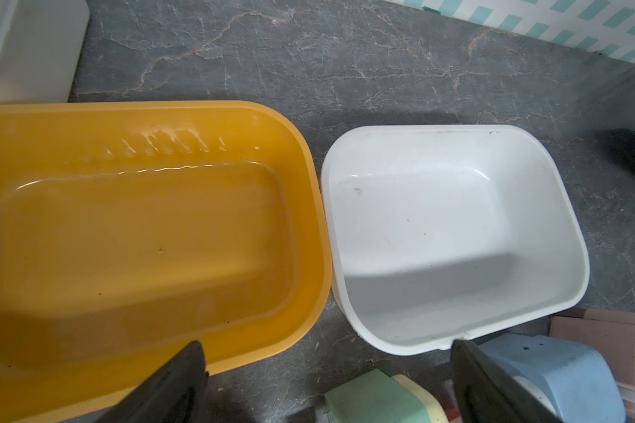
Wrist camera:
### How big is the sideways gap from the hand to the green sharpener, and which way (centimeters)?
Roughly 3.3cm to the right for the green sharpener.

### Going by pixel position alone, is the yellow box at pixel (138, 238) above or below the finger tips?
The yellow box at pixel (138, 238) appears above the finger tips in the picture.

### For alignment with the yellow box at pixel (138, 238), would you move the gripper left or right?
Left, that's it.

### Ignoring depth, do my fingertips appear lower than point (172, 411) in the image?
No.

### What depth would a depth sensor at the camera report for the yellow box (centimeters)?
It's 20.0cm away.

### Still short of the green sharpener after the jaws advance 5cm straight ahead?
No.

